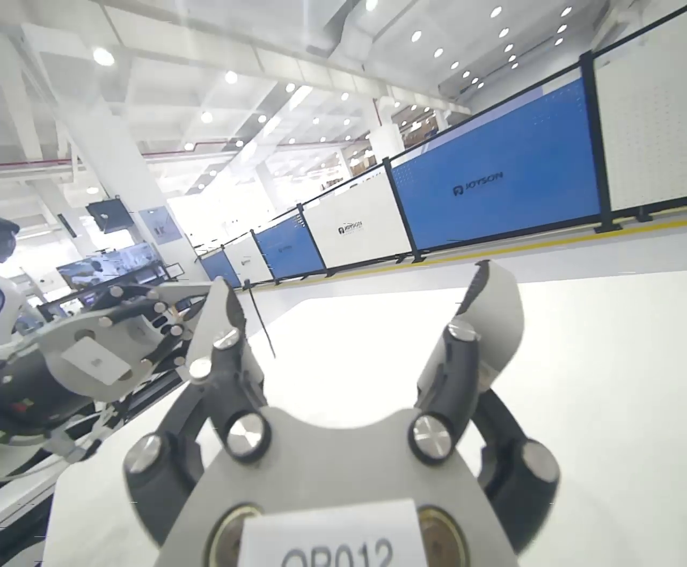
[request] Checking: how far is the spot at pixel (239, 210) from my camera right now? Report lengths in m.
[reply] 7.878 meters
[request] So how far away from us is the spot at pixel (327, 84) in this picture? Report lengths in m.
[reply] 7.620 meters
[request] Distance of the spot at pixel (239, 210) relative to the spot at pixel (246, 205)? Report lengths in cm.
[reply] 31.3 centimeters
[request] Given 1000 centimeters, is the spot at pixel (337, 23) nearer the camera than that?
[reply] yep
